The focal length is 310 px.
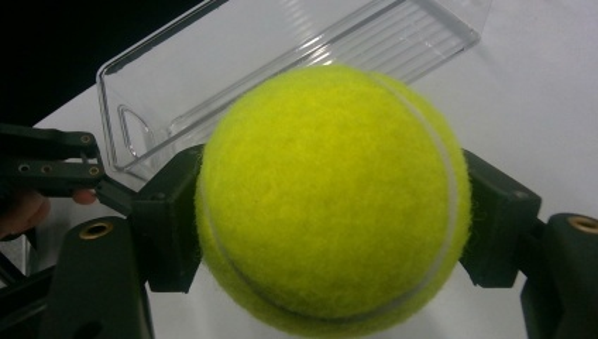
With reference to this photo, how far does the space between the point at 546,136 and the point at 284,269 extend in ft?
0.648

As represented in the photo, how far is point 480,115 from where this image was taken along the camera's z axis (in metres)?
0.201

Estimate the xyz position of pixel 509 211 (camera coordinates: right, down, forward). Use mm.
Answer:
(48, 10, 70)

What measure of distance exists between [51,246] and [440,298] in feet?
0.996

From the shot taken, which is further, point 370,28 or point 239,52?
point 239,52

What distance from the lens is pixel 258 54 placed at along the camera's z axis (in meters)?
0.286

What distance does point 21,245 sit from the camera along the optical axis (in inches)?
10.20

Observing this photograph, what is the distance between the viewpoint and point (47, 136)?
178 millimetres

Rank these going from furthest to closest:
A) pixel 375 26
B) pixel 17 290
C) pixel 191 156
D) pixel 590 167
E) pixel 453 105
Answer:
pixel 375 26
pixel 453 105
pixel 590 167
pixel 191 156
pixel 17 290

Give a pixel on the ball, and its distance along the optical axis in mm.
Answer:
(332,197), 64 mm

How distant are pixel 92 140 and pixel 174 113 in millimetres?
99

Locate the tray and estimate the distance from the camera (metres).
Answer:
[282, 64], 0.271 metres

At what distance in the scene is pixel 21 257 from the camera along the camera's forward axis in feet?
0.832

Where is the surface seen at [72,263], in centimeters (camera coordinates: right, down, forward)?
(-4.5, 1.9, 6.0)

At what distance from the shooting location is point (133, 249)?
2.56 inches

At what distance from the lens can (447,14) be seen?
241 mm

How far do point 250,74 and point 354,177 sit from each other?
0.776ft

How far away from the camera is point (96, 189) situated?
0.598 feet
